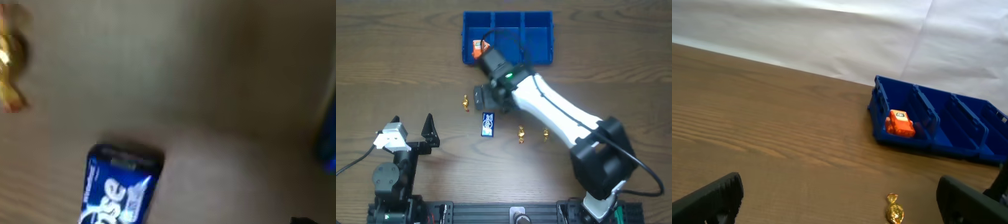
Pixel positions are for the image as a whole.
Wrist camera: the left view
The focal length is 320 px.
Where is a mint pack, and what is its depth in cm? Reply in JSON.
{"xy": [115, 217], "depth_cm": 16.9}
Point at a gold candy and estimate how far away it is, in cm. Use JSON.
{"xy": [5, 58], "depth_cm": 17.0}
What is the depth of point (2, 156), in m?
0.197
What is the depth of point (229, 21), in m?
0.155
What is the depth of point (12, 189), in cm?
20.2
